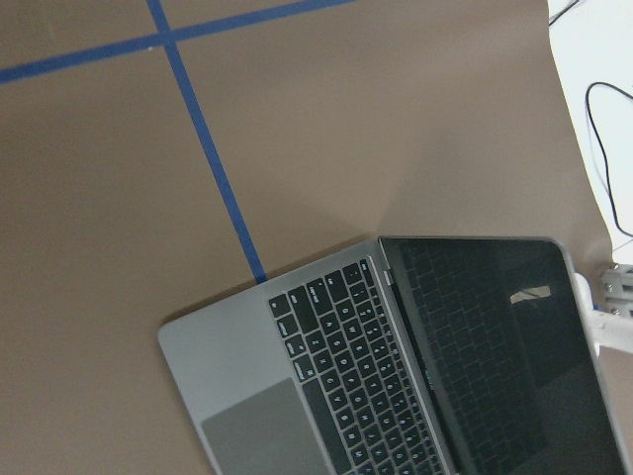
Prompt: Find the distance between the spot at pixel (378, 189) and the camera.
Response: 436mm.

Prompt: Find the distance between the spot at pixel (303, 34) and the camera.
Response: 419mm.

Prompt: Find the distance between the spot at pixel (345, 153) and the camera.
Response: 428mm.

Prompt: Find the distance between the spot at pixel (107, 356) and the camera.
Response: 363mm.

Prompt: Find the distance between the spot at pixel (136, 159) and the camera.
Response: 374mm.

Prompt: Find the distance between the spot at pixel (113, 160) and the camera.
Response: 369mm.

